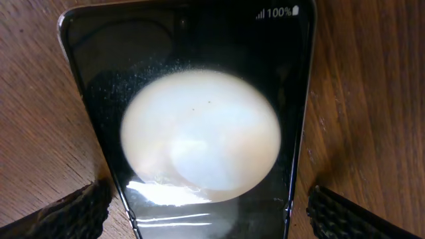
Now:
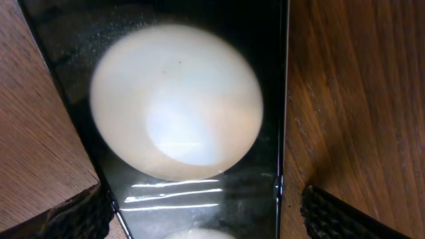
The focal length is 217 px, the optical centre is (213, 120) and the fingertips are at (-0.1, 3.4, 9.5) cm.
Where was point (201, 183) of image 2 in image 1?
[216, 204]
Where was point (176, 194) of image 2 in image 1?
[192, 214]
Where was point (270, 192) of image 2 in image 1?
[280, 215]
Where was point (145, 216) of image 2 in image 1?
[162, 233]
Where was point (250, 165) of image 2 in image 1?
[263, 190]
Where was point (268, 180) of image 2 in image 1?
[279, 204]
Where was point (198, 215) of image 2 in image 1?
[211, 233]
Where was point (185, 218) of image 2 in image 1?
[199, 235]
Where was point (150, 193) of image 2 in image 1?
[168, 212]
